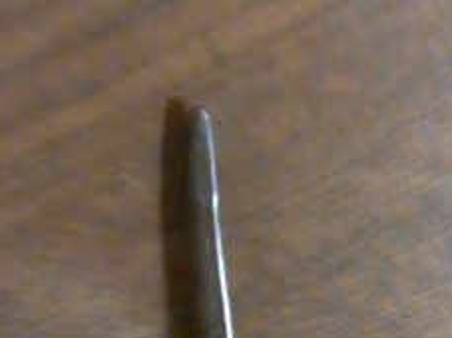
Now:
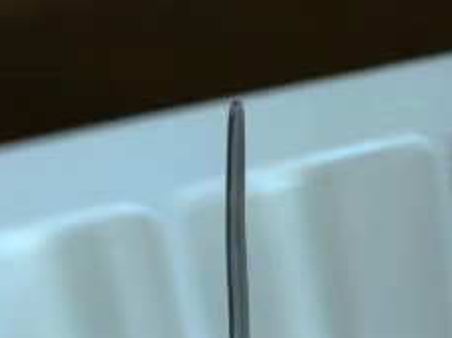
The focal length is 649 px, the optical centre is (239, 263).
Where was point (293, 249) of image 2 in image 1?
out of view
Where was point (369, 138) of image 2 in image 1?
out of view
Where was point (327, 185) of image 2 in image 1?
out of view
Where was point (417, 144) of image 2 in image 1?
out of view
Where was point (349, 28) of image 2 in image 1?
out of view
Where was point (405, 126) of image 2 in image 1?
out of view
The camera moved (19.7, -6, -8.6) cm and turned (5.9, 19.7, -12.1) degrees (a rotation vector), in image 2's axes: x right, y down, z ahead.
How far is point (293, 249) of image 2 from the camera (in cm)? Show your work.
Same point in image 1: out of view, so can't triangulate
Depth by eye ≈ 23.9 cm
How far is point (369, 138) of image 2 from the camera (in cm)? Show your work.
Same point in image 1: out of view, so can't triangulate
Depth by eye ≈ 18.2 cm
